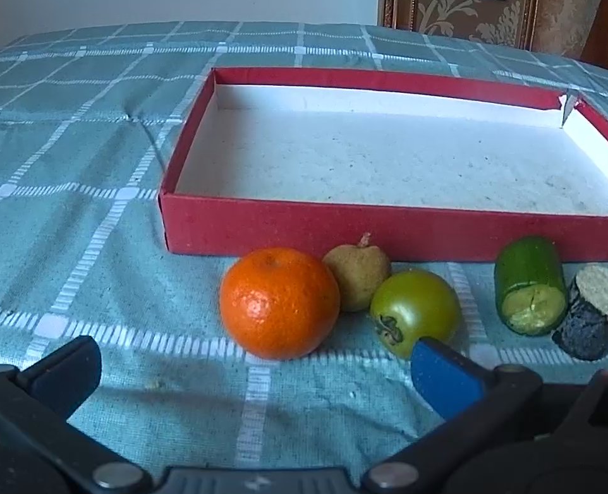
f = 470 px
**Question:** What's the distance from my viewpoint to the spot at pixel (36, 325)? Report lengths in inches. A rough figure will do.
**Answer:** 7 in

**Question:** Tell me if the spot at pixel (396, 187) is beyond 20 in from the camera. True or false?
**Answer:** false

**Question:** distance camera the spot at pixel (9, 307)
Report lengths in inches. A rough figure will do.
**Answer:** 7 in

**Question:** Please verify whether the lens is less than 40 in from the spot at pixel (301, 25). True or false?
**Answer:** true

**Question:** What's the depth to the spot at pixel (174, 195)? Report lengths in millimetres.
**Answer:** 196 mm

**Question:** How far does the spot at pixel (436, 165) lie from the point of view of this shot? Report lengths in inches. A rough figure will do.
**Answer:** 12 in

